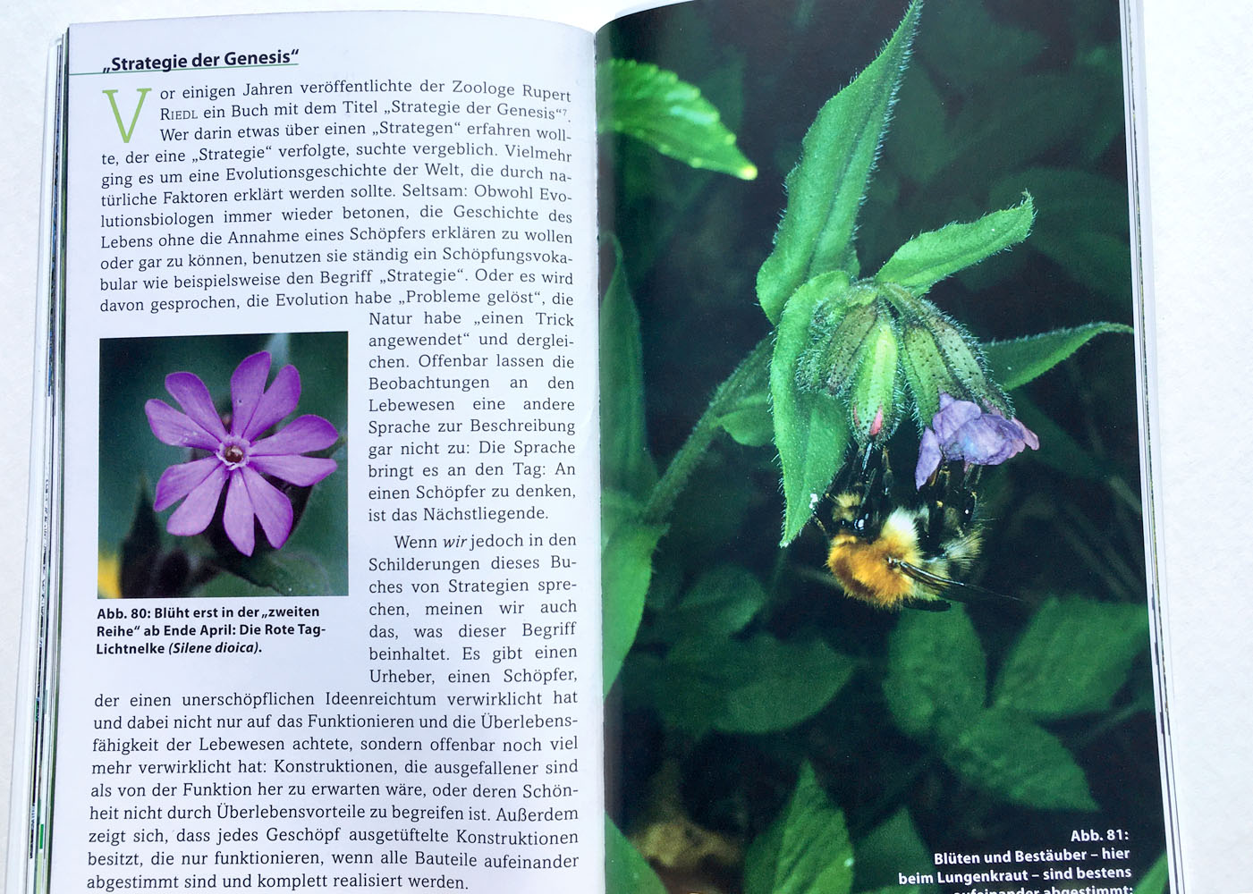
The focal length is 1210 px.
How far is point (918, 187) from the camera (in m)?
0.251
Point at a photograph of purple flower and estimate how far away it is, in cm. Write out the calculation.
Position in the image: (224, 465)
Edge pixels: (193, 594), (253, 337)
Span in the image = √((253 − 193)² + (594 − 337)²) = 264 px
Real span ≈ 5.6 cm
Distance from the camera = focal length × real span ÷ span in the image = 1210 × 5.6 ÷ 264 = 25.7 cm
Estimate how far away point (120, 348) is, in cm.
25.8
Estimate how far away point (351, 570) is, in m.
0.252
